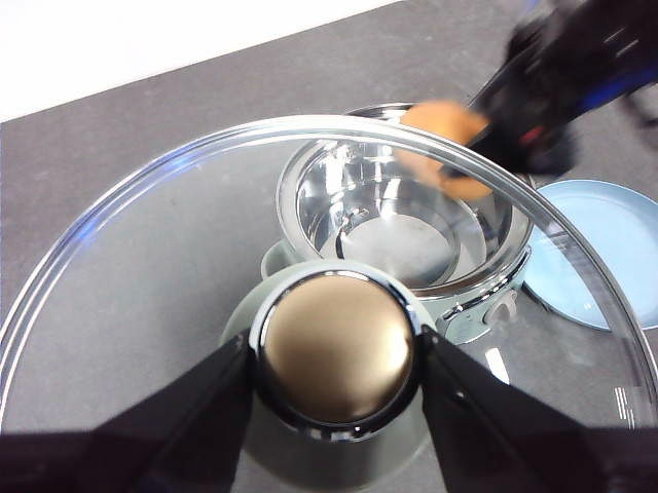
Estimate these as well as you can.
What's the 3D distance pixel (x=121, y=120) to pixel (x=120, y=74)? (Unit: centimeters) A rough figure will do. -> Straight line: 8 centimeters.
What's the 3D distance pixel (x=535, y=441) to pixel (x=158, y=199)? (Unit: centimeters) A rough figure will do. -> Straight line: 63 centimeters.
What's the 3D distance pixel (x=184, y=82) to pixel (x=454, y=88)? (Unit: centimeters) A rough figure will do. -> Straight line: 44 centimeters.
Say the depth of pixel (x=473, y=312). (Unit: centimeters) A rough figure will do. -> Depth: 40 centimeters.
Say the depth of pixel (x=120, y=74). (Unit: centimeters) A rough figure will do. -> Its depth is about 76 centimeters.
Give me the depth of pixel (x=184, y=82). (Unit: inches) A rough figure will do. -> Depth: 31 inches.
